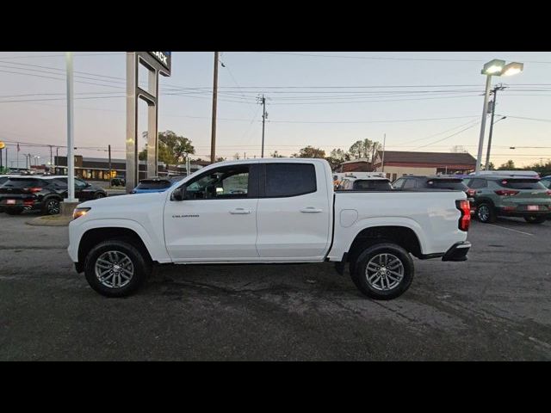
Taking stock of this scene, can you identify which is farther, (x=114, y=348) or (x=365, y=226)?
(x=365, y=226)

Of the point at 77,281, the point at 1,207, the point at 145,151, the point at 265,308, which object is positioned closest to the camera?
the point at 265,308

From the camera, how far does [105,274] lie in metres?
4.07

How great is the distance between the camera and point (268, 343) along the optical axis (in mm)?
3008

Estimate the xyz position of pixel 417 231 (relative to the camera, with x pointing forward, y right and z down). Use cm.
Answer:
(407, 196, 35)

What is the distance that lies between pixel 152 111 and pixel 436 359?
2176 cm

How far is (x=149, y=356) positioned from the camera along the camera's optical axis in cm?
277

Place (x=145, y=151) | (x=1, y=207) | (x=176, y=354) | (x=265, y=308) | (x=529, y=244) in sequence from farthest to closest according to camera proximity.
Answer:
(x=145, y=151) → (x=1, y=207) → (x=529, y=244) → (x=265, y=308) → (x=176, y=354)

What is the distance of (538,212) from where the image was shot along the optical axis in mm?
9984

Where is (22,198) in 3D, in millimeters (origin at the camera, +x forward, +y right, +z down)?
(11195, -9619, -311)

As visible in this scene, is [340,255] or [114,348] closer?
[114,348]

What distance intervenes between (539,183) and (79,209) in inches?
521

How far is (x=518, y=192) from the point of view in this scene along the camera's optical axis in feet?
33.0

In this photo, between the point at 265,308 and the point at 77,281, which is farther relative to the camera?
the point at 77,281

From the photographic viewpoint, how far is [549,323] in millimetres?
3498

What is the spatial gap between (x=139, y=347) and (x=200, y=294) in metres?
1.34

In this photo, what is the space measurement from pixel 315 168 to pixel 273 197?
751mm

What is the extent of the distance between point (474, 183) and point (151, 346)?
41.5 ft

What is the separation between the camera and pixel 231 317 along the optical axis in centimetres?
354

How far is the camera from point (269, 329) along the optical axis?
3271 mm

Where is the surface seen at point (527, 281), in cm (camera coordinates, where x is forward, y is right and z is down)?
(496, 425, 127)

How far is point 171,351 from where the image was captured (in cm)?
286

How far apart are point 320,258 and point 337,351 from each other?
1434 millimetres
